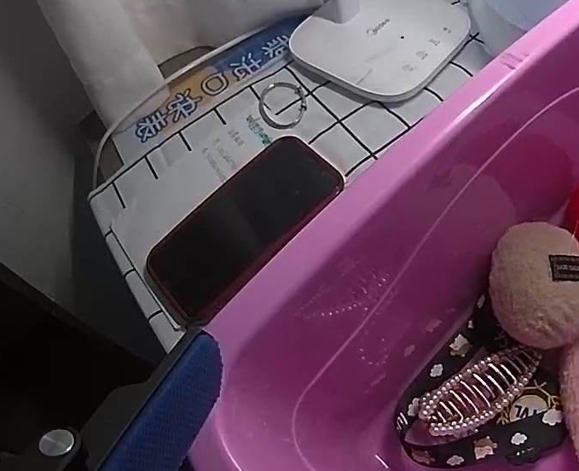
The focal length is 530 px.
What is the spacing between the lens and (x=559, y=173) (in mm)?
287

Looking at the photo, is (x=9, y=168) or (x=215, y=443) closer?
(x=215, y=443)

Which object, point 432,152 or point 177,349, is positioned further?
point 432,152

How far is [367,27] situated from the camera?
0.452 meters

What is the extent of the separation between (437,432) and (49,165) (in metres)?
0.480

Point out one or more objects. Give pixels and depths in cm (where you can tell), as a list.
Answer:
- black patterned band [518, 415]
- loose silver ring [283, 105]
- dark phone [245, 227]: 40.0 cm
- printed packet [193, 120]: 47.2 cm
- beige plush ball [539, 282]: 26.3 cm

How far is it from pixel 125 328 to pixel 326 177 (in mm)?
551

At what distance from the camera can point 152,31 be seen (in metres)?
0.492

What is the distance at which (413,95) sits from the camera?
424 millimetres

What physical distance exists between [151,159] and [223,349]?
335 mm

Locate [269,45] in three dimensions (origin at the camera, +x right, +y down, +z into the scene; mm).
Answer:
(-25, -185, 498)

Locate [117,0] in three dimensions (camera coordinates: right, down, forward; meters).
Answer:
(-0.155, -0.187, 0.394)

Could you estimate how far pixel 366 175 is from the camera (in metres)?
0.176

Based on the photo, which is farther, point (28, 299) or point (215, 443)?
point (28, 299)

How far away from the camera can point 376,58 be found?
1.422 feet

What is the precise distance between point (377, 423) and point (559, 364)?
0.117m

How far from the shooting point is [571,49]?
199mm

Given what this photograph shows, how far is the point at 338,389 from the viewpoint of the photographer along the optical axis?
0.238 m
